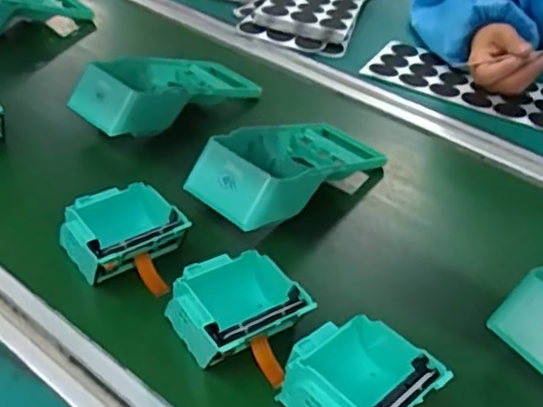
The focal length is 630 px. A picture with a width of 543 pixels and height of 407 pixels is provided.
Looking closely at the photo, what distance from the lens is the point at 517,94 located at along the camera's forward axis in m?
0.692

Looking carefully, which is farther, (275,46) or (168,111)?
(275,46)

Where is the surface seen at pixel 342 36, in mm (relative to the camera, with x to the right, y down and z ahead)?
(87, -204, 775)

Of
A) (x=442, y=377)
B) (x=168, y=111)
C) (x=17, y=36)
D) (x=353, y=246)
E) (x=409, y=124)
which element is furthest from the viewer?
(x=17, y=36)

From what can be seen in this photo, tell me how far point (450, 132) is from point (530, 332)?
11.98 inches

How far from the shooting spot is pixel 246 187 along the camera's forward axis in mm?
485

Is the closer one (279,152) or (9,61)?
(279,152)

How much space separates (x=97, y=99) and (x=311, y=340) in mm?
322

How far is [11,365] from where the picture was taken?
379mm

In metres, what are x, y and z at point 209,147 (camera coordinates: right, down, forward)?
(-0.049, -0.045, 0.500)

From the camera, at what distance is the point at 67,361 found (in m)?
0.385

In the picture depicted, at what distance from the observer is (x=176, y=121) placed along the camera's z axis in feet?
2.002

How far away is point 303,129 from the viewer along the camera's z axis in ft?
1.957

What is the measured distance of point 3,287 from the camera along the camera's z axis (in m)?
0.430

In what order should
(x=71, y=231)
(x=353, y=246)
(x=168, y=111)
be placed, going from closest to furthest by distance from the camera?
(x=71, y=231), (x=353, y=246), (x=168, y=111)

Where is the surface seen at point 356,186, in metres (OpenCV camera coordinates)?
(0.079, -0.016, 0.583)

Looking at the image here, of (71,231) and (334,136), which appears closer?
(71,231)

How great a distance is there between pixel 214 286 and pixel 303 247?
11.2 cm

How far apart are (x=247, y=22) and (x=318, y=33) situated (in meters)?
0.097

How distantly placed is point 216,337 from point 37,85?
0.434 metres

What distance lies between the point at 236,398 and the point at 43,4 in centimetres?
60.5

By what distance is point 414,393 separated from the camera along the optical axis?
0.351 meters

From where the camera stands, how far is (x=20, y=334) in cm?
40.0
